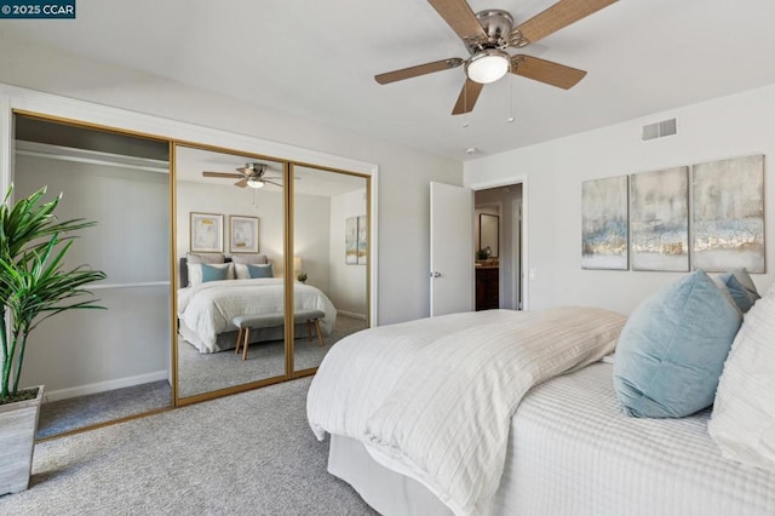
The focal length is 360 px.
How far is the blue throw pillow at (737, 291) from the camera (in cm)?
144.2
